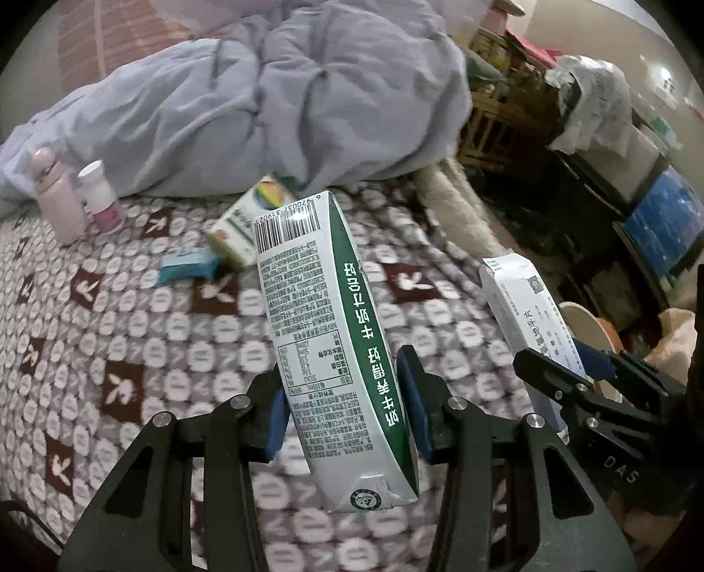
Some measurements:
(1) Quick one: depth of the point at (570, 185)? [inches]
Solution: 40
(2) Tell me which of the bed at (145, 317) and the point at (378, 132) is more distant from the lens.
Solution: point at (378, 132)
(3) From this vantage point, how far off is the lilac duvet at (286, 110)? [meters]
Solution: 0.25
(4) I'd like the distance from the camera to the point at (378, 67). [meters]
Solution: 0.23
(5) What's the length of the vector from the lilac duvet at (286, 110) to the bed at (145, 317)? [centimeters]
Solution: 26
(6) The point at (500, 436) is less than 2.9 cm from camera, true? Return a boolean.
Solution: False
